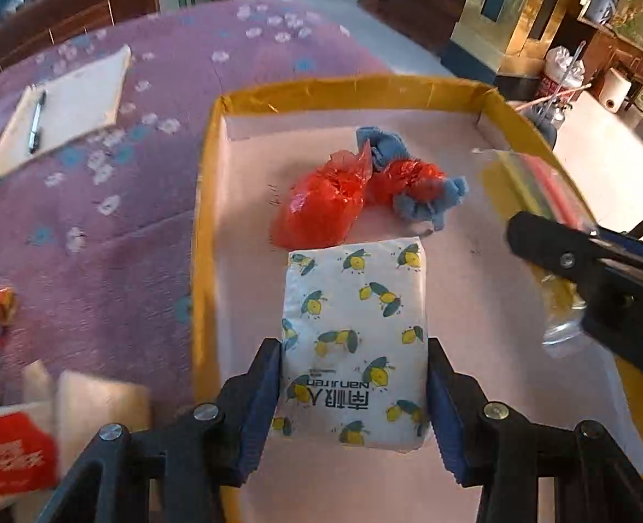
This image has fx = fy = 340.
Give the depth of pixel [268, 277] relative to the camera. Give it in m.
0.187 m

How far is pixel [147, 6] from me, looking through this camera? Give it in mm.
718 mm

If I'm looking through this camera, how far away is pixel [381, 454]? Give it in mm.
140 mm

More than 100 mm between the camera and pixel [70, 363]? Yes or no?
yes

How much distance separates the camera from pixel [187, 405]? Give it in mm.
151 mm

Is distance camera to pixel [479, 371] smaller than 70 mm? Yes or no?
no

